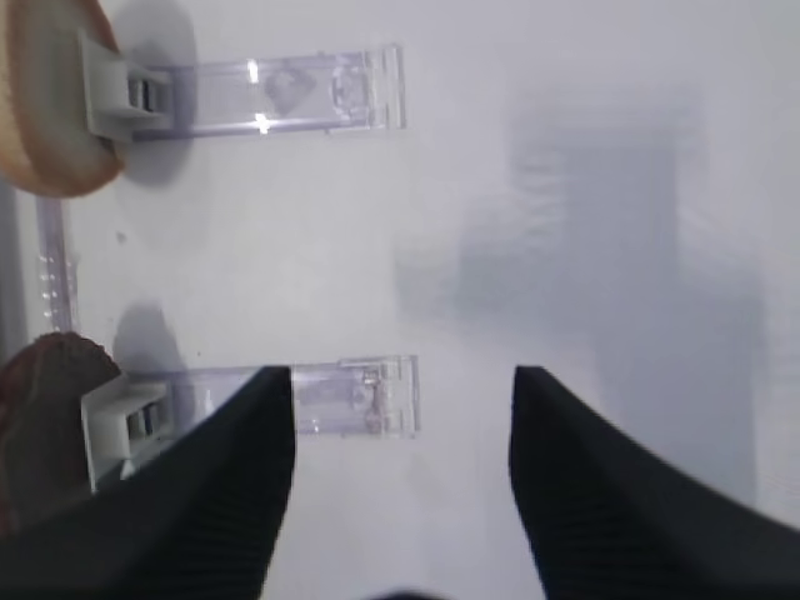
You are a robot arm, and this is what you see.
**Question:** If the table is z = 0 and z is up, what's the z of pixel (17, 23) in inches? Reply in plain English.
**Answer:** Its height is 4 inches.

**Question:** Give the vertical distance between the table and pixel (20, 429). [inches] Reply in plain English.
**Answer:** Its height is 3 inches.

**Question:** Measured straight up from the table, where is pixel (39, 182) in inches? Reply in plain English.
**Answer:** Its height is 3 inches.

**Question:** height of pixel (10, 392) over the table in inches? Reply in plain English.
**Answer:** Its height is 3 inches.

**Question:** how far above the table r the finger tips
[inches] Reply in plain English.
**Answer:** I'd estimate 7 inches.

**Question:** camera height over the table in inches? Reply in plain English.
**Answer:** It's 11 inches up.

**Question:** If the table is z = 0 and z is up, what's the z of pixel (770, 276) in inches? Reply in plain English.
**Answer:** Its height is 0 inches.

